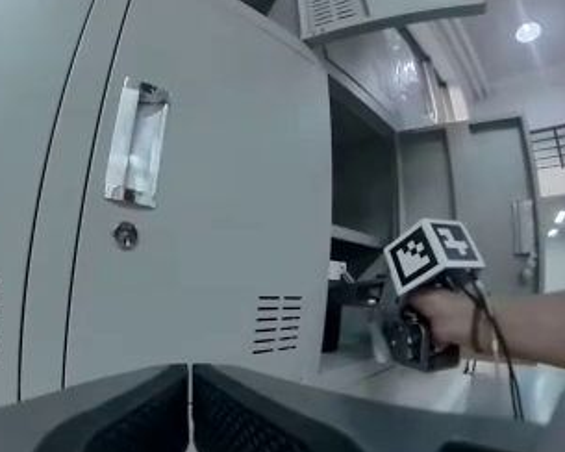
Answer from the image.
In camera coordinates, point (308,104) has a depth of 361 mm.
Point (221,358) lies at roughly 238 mm from the camera.
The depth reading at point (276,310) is 291 mm.
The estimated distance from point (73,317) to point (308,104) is 354 mm.
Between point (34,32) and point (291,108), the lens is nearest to point (34,32).
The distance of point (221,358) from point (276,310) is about 79 mm.
